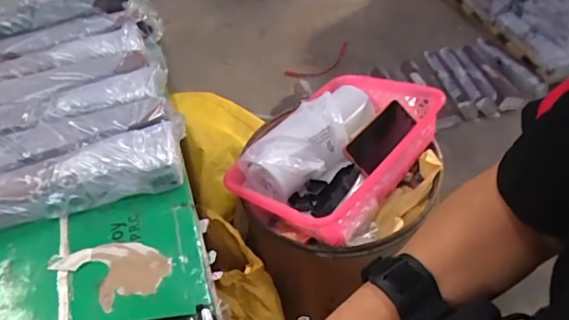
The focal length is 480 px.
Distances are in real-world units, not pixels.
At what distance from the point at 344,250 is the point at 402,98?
299 millimetres

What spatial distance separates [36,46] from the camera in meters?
0.82

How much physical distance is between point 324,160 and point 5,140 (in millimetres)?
462

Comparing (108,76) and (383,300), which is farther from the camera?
(108,76)

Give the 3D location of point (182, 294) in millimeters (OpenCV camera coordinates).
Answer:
(-107, 143, 520)

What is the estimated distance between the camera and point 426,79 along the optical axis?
1567 millimetres

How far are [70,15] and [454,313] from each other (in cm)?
79.7

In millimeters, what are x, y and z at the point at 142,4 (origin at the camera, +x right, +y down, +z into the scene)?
(-251, -276, 854)

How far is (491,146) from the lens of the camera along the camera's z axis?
4.430ft

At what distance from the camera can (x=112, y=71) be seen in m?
0.73

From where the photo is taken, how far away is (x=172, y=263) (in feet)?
1.79

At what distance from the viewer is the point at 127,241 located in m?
0.58

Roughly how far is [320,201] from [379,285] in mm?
448

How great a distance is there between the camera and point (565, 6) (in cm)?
121.0

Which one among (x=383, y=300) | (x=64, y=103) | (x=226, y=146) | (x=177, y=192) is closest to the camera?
(x=383, y=300)

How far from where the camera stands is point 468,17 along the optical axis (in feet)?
5.17

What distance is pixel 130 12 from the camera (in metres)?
0.85

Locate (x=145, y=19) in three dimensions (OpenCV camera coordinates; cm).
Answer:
(-24.2, -24.6, 84.2)

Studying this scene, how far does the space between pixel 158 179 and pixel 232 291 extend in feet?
0.83

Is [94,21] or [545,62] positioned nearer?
[94,21]

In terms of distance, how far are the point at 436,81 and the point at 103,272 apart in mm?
1284

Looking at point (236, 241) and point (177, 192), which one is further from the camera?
point (236, 241)

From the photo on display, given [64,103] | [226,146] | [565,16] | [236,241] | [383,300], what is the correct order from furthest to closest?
[565,16], [226,146], [236,241], [64,103], [383,300]
